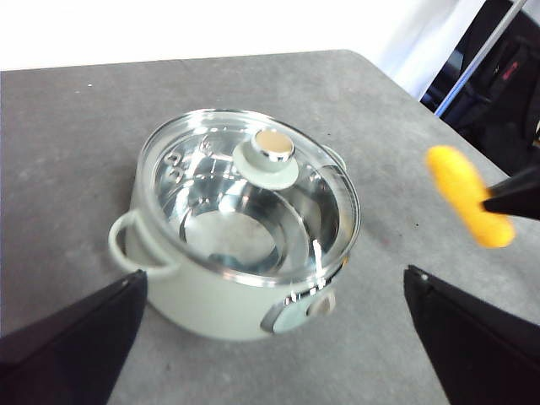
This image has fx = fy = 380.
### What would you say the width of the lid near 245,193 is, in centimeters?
Approx. 23.3 cm

